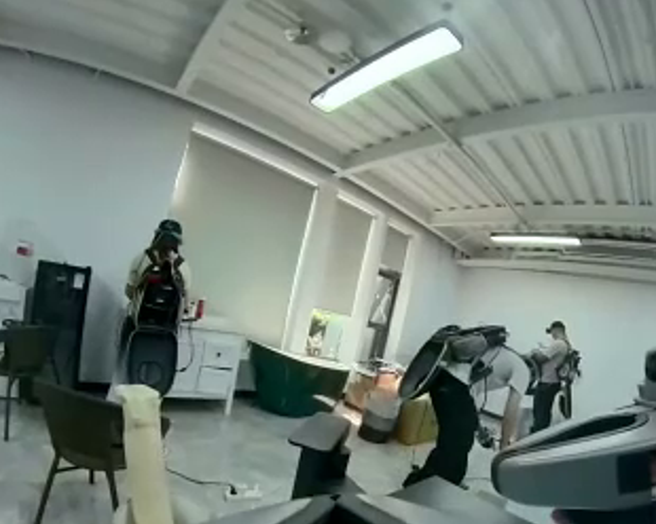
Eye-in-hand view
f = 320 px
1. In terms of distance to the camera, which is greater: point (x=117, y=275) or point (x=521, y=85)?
point (x=117, y=275)
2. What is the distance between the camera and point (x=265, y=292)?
3.45m
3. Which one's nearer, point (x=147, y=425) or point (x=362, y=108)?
point (x=147, y=425)
